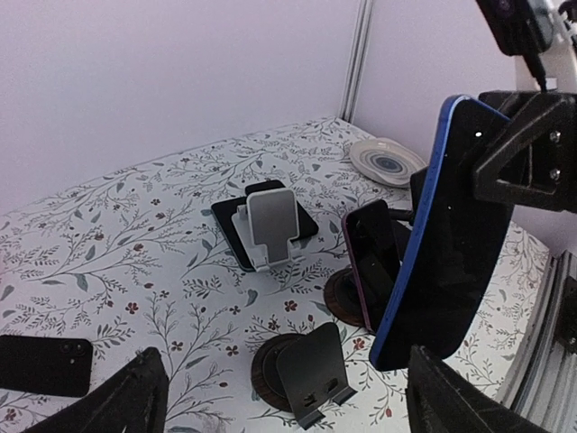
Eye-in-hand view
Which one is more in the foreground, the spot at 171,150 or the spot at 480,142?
spot at 480,142
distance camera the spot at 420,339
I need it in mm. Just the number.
146
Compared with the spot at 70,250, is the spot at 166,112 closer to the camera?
no
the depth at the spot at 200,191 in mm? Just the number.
530
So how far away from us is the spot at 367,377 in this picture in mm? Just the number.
300
